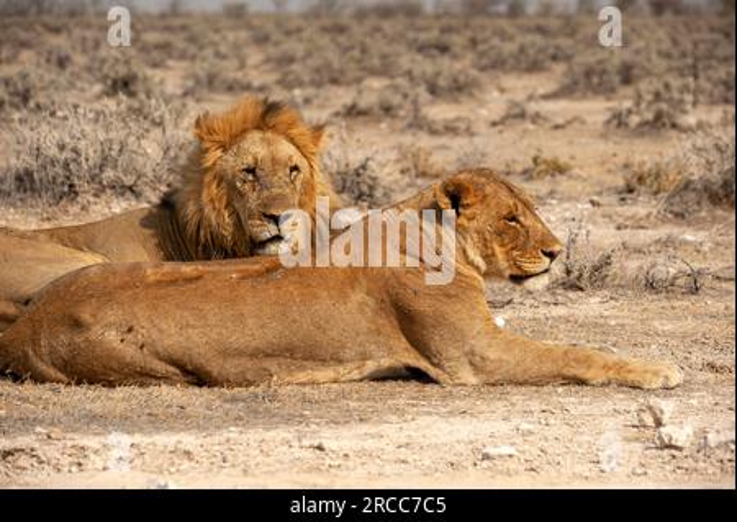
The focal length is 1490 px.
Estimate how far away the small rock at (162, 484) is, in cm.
512.9
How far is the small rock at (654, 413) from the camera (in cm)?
571.1
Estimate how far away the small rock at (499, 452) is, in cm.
541.0
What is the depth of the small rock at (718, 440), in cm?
545.5
